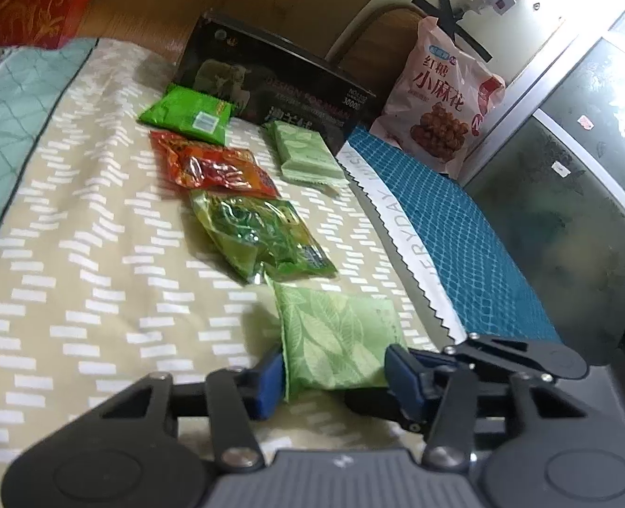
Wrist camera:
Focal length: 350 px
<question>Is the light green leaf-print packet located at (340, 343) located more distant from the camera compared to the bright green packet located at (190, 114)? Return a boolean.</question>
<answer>False</answer>
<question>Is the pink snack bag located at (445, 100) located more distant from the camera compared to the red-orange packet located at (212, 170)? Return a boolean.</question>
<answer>True</answer>
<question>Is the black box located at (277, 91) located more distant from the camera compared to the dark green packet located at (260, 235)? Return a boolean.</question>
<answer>True</answer>
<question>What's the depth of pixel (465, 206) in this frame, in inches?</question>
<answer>About 21.5 inches</answer>
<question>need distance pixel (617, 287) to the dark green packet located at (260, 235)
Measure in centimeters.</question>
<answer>About 63.6 centimeters</answer>
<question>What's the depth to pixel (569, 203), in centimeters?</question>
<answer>About 54.1 centimeters</answer>
